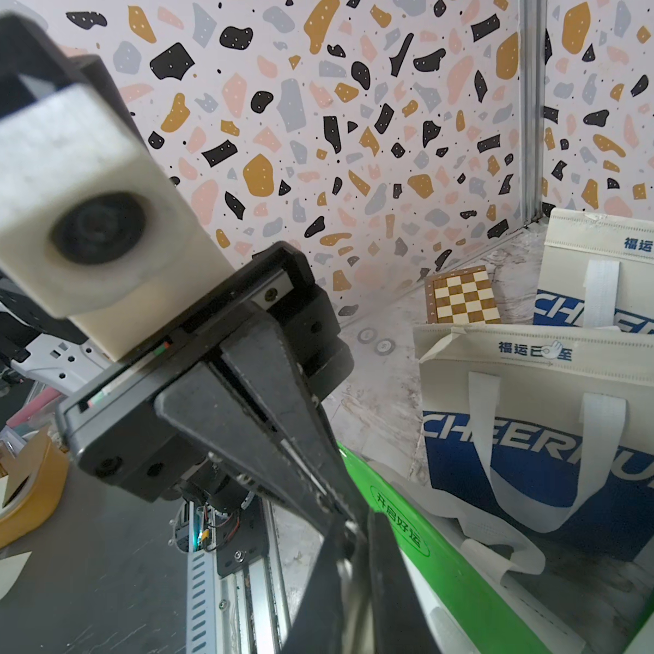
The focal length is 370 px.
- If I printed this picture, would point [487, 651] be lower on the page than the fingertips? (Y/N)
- Y.
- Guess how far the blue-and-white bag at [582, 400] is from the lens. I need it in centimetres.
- 27.7 cm.
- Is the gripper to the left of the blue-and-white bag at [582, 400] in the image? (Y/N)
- Y.
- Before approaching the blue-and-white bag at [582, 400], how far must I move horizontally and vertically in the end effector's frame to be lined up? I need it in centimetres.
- 16.7 cm right / 8.4 cm down.
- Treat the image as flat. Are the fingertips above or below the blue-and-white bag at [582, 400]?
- Below.
